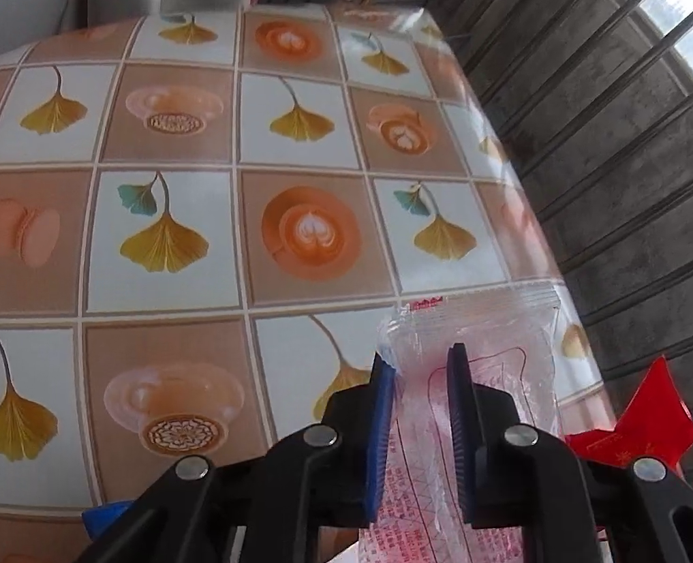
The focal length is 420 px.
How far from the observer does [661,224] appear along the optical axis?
753 millimetres

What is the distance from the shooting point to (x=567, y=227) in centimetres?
100.8

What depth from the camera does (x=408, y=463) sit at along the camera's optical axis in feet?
0.372

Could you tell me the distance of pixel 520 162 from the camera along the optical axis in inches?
44.36

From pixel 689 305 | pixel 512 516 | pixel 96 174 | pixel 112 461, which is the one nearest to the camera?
pixel 512 516

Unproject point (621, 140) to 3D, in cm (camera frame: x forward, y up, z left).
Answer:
(81.1, 33.9, -65.2)

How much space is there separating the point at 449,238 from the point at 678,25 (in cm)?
82.8

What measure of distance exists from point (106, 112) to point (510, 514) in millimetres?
311

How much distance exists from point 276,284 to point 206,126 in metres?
0.125

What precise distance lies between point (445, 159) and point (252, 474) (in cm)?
31.8

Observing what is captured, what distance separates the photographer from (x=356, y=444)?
0.274 ft

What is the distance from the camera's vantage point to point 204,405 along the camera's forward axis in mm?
202

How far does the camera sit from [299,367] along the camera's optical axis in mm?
229

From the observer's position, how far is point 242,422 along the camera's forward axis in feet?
0.675

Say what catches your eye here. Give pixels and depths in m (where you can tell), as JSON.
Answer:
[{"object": "red packet", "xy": [645, 422]}, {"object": "table", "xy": [161, 258], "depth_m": 0.224}, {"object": "clear wrapper", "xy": [475, 340]}]

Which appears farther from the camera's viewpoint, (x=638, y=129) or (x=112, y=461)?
(x=638, y=129)

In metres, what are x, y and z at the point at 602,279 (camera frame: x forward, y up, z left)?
(0.928, -0.003, -0.649)
